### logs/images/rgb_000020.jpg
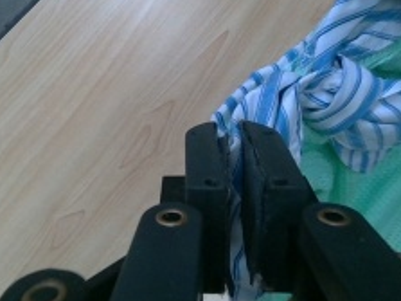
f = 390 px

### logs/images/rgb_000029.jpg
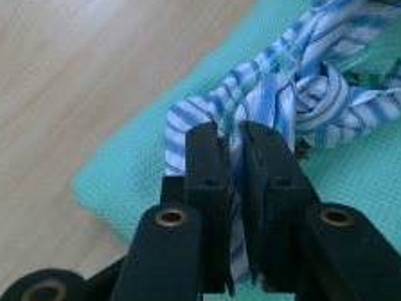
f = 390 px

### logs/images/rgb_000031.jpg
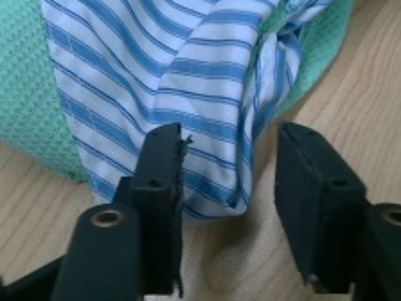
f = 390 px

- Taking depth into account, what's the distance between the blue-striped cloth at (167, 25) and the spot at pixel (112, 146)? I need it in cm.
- about 5.0 centimetres
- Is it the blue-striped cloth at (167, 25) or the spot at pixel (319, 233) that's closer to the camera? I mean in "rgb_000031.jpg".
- the spot at pixel (319, 233)
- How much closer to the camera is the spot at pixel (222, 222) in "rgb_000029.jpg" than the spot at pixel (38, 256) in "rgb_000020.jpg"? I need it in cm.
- 17.4 centimetres
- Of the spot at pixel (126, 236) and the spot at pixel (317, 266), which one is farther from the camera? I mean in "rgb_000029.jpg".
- the spot at pixel (126, 236)
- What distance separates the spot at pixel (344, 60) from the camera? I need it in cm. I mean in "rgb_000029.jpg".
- about 12.9 centimetres
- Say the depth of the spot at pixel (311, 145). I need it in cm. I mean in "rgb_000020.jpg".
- about 13.0 centimetres
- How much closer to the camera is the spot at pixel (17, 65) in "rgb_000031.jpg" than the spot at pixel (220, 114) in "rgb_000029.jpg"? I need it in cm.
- 4.8 centimetres
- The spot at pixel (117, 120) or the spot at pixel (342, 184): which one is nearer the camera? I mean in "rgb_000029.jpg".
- the spot at pixel (342, 184)
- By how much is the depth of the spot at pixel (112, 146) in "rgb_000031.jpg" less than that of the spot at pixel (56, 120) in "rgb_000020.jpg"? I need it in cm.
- 18.9 centimetres
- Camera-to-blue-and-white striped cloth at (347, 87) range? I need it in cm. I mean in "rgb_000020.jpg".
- about 10.0 centimetres
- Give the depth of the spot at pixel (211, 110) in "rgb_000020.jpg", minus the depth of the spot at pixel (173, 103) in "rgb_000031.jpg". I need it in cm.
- 16.2 centimetres
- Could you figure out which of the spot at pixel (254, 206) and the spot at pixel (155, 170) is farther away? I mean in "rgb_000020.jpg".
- the spot at pixel (155, 170)
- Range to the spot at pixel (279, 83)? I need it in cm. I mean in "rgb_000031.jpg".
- about 10.0 centimetres
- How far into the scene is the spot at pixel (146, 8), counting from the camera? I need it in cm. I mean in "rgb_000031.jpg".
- about 13.0 centimetres
